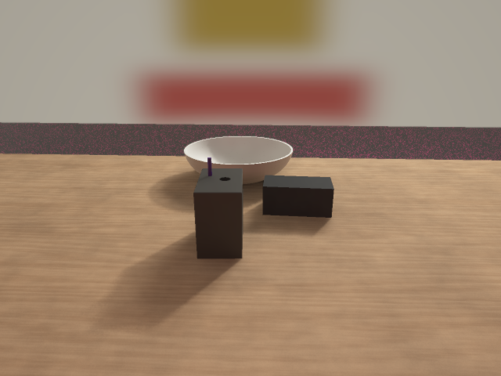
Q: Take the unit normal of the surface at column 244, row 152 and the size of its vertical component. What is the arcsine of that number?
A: 44°
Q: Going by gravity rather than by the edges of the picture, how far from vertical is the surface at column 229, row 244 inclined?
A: 0°
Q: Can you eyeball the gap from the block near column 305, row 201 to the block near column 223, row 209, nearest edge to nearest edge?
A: 40 mm
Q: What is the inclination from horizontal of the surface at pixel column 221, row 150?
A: 52°
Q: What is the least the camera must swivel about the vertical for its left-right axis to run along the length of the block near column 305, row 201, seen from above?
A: 6°
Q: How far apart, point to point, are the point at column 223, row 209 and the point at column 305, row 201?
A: 147 mm
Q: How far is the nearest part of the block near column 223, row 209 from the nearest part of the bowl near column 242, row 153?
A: 96 mm
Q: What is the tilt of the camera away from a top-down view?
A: 69°
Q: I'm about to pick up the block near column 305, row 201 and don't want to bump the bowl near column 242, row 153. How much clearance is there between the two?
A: 28 mm
